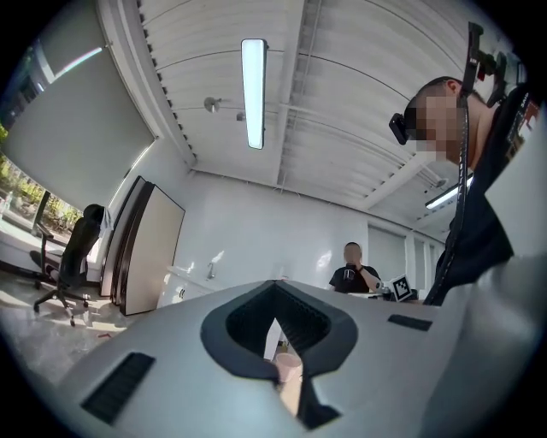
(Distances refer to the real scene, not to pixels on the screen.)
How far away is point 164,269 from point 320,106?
10.448 feet

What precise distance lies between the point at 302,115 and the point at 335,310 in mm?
1800

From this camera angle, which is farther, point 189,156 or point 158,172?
point 189,156

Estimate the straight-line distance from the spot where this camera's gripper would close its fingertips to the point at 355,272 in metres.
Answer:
1.333

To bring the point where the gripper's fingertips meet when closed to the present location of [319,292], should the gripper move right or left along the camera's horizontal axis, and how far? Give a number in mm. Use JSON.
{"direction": "right", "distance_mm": 29}

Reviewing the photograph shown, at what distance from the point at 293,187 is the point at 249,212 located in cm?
96.5

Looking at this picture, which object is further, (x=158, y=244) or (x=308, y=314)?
(x=158, y=244)

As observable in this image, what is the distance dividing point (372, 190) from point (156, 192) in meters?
3.624

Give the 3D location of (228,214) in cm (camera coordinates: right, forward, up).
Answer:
(-80.2, 231.7, 8.2)

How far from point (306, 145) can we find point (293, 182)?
833 millimetres

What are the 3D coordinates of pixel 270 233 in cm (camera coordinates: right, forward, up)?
(-2.3, 223.2, -25.3)

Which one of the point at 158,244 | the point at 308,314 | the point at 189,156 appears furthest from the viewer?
the point at 189,156

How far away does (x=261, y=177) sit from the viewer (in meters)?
2.431

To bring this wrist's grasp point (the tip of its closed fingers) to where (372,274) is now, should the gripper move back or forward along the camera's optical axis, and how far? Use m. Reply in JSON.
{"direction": "forward", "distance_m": 0.854}

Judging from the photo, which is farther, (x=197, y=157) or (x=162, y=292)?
(x=197, y=157)

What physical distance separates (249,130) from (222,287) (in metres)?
2.179

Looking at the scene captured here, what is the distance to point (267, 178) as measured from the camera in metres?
2.428

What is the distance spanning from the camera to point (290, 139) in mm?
1649

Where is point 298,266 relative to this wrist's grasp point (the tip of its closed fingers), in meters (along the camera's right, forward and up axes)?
(0.441, 1.933, -0.745)

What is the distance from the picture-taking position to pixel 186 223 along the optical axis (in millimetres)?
2192

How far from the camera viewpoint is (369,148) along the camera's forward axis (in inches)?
53.39

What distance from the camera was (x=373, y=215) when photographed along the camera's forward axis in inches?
98.09

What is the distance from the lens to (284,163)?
83.19 inches

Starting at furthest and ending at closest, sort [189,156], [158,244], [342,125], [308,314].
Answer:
[189,156] > [158,244] > [342,125] > [308,314]

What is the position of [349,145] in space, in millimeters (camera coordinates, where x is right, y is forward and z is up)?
(1039, 1435, 992)

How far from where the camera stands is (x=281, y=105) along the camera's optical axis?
3.460 feet

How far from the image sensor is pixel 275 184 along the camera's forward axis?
237.6cm
